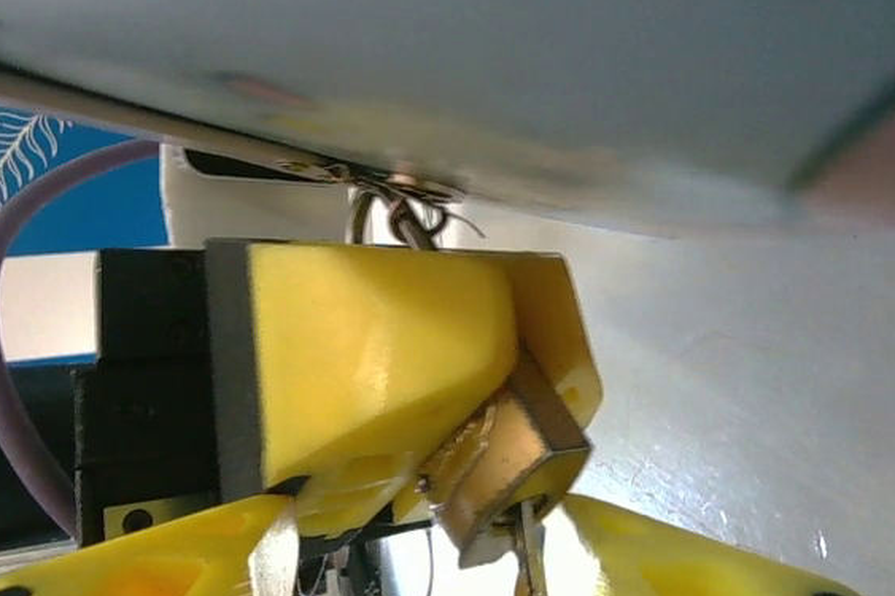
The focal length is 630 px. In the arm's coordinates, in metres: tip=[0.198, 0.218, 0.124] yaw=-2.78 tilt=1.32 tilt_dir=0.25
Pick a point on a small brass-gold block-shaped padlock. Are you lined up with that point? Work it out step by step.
Small brass-gold block-shaped padlock: pixel (512, 455)
Spot straight below the gripper: (428, 521)
Gap right in the image ≈ 0.012 m
Gap up in the image ≈ 0.019 m
Image right, in the arm's axes = (cos(yaw), sin(yaw)) = (cos(-2.78), sin(-2.78)) = (-0.935, -0.354)
Image up, in the arm's axes = (-sin(yaw), cos(yaw)) = (0.354, -0.935)
Move = gap right × image right + gap up × image up = 0.012 × (-0.935, -0.354) + 0.019 × (0.354, -0.935) = (-0.004, -0.022) m
New position = tip + move = (0.198, 0.218) + (-0.004, -0.022) = (0.194, 0.196) m
Distance to move = √((-0.004)² + (-0.022)²) = 0.022 m
Lined up (within 0.02 m)? 0.022 ≥ 0.02, so no
